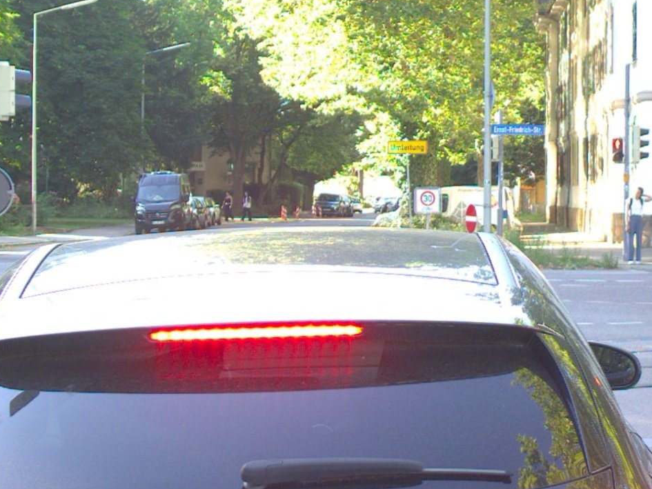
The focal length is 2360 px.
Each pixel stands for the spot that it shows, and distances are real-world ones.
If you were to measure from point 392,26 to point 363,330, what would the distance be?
215 ft

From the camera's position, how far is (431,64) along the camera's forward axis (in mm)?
64821

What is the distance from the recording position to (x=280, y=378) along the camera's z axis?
416 cm

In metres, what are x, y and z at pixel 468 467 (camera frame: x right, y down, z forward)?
(0.24, 0.37, 3.91)

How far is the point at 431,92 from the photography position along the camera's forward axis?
206ft

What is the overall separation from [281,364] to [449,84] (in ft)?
194

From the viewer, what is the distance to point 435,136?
6738cm

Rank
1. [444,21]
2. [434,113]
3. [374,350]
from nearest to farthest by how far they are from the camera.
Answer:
[374,350] → [434,113] → [444,21]

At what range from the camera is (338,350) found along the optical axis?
404 centimetres

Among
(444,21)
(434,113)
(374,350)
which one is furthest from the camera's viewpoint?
(444,21)

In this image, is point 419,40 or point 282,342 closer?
point 282,342

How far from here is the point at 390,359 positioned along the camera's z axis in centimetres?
406

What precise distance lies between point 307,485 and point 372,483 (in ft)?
0.37

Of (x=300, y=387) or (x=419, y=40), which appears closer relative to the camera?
(x=300, y=387)

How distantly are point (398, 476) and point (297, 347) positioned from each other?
1.19 ft

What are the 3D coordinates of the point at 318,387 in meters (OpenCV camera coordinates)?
(-0.01, 0.25, 4.12)

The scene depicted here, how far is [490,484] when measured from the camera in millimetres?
3880

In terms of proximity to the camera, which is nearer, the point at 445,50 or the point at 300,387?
the point at 300,387

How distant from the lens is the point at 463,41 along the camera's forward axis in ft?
217

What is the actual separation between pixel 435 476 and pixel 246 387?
1.29ft

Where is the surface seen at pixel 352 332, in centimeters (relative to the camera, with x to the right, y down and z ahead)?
(5, 15, 417)

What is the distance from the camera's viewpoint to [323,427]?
12.9ft

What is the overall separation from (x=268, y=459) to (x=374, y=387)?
28cm
